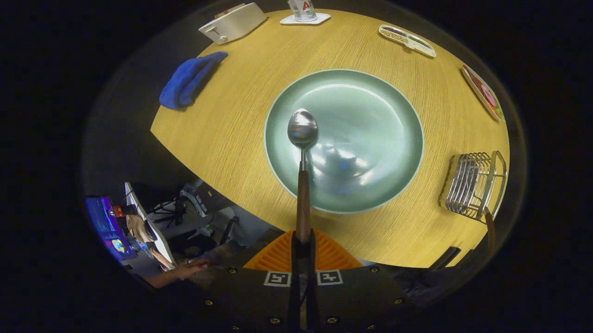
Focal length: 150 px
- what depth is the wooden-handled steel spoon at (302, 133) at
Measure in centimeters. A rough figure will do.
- Roughly 20 cm.
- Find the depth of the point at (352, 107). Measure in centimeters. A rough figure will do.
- Roughly 19 cm.
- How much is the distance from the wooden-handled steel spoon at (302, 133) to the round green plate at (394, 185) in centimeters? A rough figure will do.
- Roughly 14 cm.
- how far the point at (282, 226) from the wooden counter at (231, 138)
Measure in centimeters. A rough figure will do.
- Roughly 19 cm.
